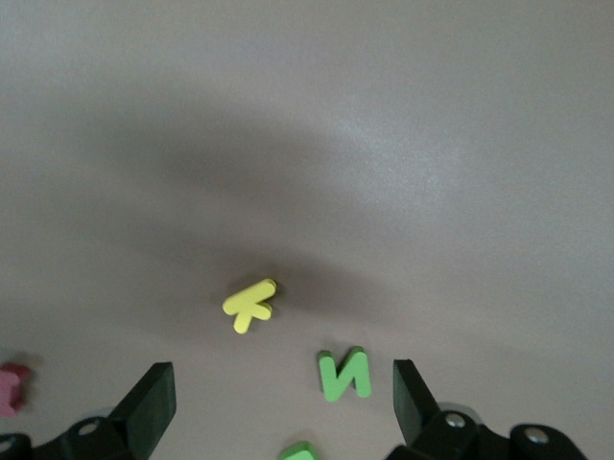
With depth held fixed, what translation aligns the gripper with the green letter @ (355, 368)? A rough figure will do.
right: 4 cm, down: 3 cm
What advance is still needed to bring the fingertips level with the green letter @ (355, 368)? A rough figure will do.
about 6 cm
